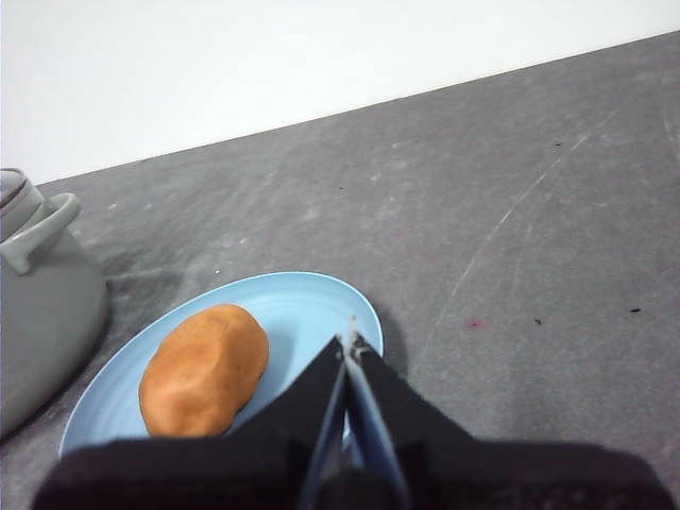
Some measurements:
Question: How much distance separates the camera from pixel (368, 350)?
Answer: 0.117 metres, roughly.

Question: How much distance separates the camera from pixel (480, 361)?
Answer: 0.274 metres, roughly.

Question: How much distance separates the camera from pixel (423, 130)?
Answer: 0.598 metres, roughly.

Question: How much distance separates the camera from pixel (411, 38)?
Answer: 0.693 metres, roughly.

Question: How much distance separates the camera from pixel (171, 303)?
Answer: 0.423 metres, roughly.

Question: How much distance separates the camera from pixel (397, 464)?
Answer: 0.072 metres, roughly.

